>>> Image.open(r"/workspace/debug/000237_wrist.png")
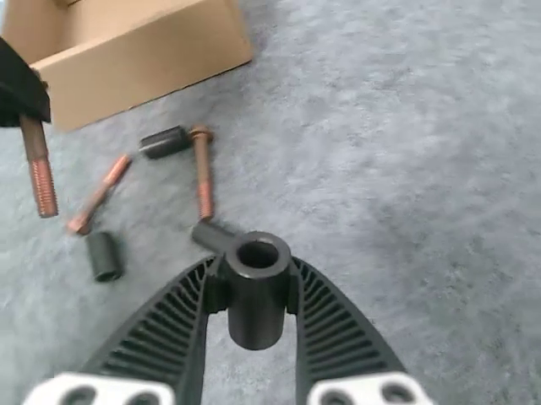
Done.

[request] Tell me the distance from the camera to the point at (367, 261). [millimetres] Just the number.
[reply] 229
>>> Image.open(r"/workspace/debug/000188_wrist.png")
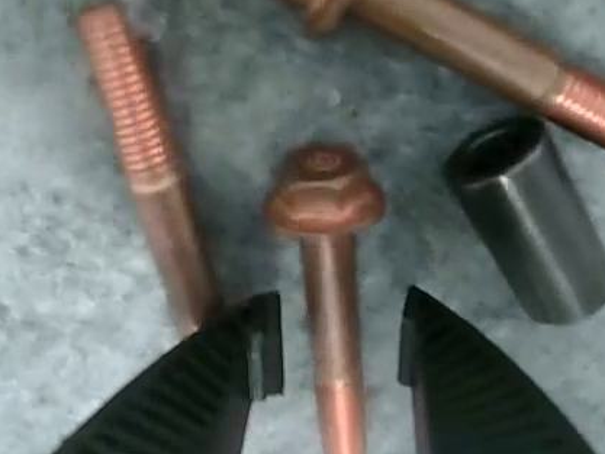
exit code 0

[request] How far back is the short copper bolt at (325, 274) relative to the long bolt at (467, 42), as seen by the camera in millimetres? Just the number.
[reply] 23
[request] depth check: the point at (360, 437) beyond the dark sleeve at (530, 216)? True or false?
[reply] true
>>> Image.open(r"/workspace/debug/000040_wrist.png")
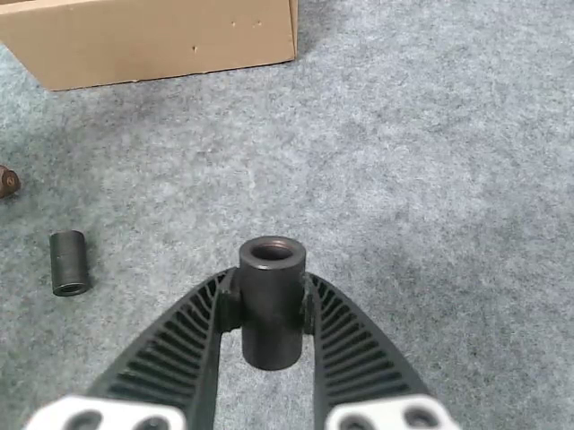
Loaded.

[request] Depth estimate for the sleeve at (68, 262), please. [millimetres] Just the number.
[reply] 226
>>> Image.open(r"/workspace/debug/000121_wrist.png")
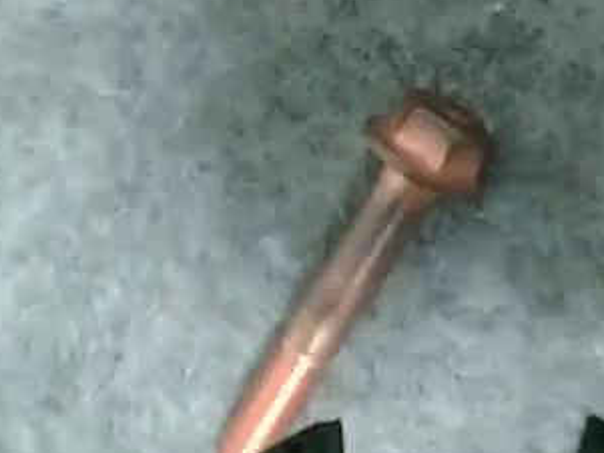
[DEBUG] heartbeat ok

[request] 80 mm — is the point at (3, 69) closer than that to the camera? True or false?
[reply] false
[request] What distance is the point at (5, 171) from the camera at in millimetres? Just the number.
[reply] 159
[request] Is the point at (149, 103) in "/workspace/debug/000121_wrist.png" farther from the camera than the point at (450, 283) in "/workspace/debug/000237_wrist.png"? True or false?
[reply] false
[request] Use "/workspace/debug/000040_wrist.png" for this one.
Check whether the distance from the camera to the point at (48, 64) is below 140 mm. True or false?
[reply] false
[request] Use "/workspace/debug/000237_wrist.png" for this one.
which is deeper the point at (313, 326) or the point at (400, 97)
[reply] point at (400, 97)
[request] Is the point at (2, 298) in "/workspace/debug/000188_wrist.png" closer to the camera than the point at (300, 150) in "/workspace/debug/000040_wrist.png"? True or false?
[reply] true
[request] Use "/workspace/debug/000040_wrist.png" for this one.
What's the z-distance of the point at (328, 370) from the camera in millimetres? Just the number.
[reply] 89
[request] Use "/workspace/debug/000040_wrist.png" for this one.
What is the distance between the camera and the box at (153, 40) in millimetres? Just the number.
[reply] 263
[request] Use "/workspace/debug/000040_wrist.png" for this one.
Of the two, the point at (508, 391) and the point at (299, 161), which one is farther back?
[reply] point at (299, 161)
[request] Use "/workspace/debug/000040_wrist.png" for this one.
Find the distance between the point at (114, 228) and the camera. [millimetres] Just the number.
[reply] 246
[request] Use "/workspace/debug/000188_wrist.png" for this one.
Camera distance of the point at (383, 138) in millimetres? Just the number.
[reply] 109
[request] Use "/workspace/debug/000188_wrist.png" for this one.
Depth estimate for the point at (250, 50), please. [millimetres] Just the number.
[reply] 100
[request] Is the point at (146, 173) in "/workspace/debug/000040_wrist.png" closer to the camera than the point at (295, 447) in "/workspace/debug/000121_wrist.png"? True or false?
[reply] false
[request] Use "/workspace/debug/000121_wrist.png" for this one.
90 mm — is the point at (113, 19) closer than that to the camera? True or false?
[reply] false
